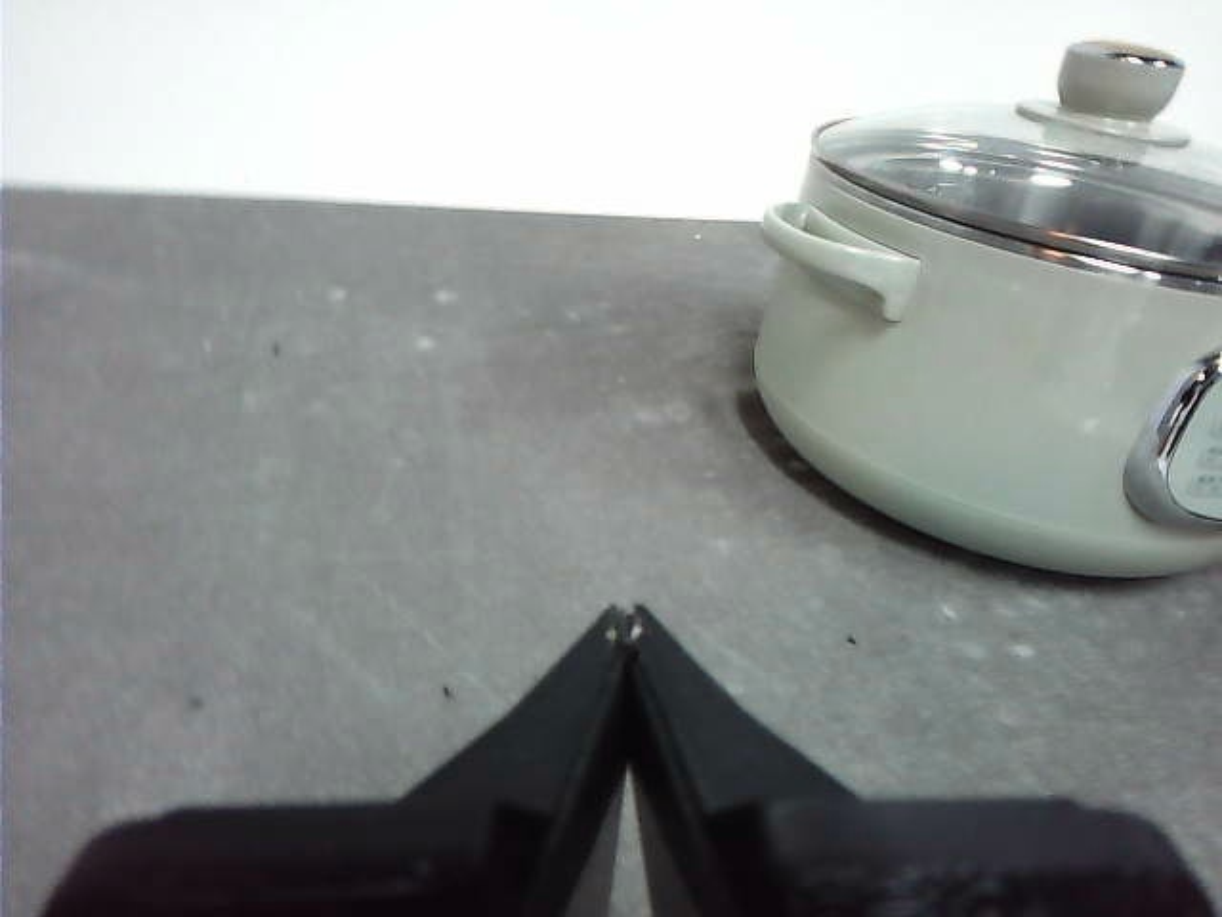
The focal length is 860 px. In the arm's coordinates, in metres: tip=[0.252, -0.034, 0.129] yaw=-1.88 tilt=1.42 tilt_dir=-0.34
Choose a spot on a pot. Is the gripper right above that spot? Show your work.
Pot: at (993, 365)
Going straight down, the gripper lands: below the picture
Offset right in the picture ≈ 0.138 m
Offset up in the picture ≈ 0.188 m
Picture right, in the arm's axes = (cos(yaw), sin(yaw)) = (cos(-1.88), sin(-1.88)) = (-0.304, -0.953)
Picture up, in the arm's axes = (-sin(yaw), cos(yaw)) = (0.953, -0.304)
Move = offset right × picture right + offset up × picture up = 0.138 × (-0.304, -0.953) + 0.188 × (0.953, -0.304) = (0.137, -0.189) m
New position = tip + move = (0.252, -0.034) + (0.137, -0.189) = (0.389, -0.223) m
Distance to move = √(0.137² + (-0.189)²) = 0.233 m
Lined up (within 0.02 m)? 0.233 ≥ 0.02, so no
